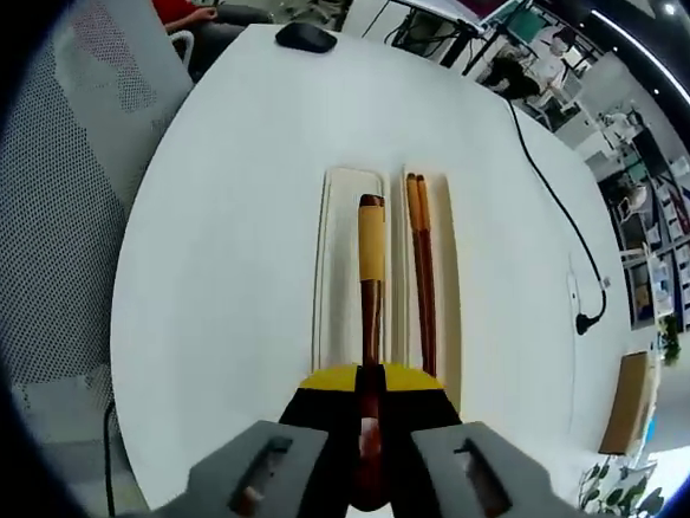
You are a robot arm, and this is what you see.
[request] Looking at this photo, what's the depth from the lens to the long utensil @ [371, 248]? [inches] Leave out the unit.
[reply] 5.4
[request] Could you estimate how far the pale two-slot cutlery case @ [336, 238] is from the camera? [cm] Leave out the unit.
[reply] 20.4
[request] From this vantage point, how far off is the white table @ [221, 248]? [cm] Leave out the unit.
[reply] 17.8
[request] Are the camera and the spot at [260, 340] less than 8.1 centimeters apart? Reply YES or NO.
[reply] NO
